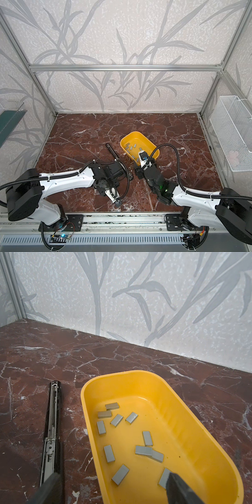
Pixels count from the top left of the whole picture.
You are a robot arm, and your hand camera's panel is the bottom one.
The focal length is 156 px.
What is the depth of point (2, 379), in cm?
39.2
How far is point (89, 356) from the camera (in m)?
0.485
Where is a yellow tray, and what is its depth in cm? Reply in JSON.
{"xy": [136, 371], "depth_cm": 32.3}
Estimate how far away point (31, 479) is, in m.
0.231
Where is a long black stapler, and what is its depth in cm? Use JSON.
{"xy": [52, 424], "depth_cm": 27.0}
